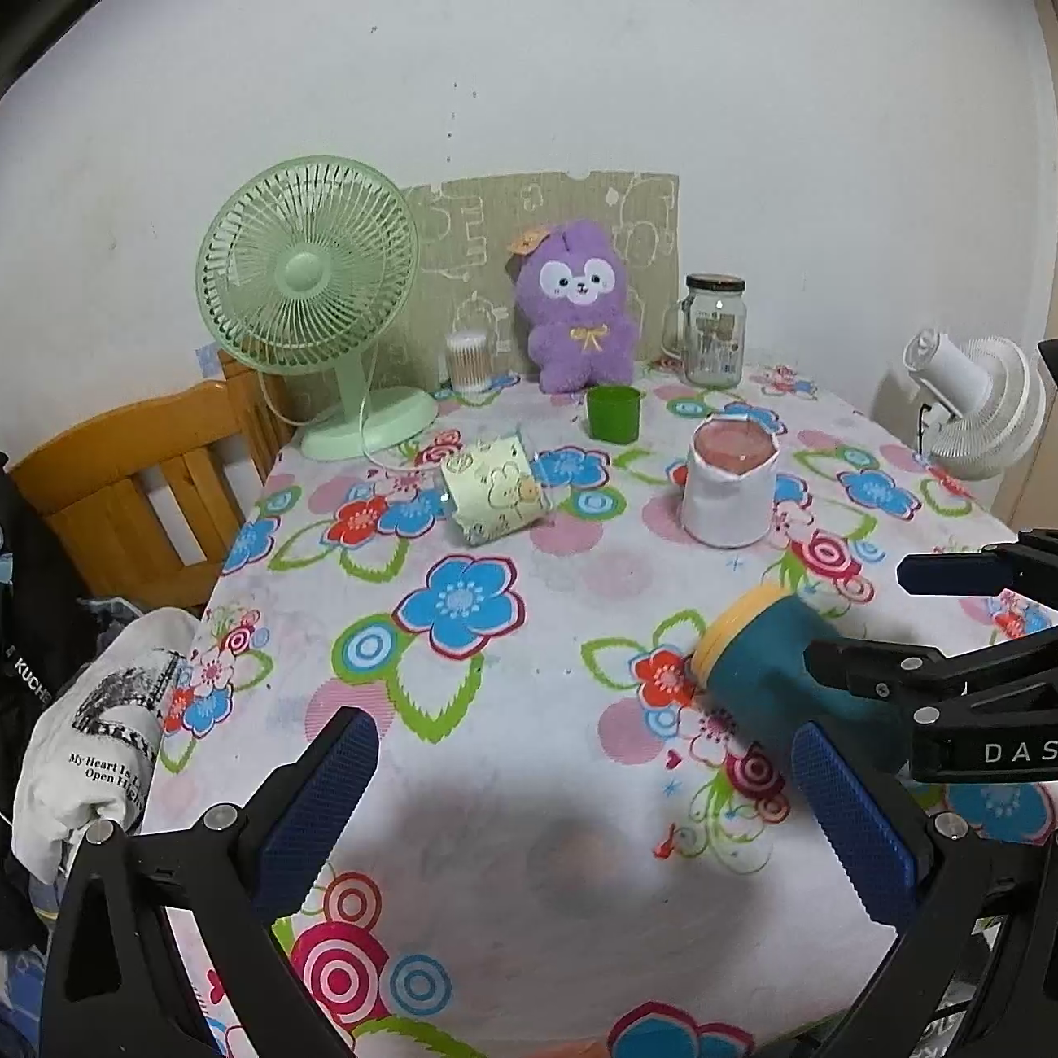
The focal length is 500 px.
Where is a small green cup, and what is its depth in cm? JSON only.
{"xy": [610, 405], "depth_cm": 44.5}
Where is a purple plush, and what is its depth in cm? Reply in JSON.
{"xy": [570, 288], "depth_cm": 52.4}
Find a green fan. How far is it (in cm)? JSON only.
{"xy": [308, 262], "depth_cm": 32.2}
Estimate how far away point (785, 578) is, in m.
0.318
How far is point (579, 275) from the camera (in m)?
0.523
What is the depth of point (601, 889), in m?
0.179
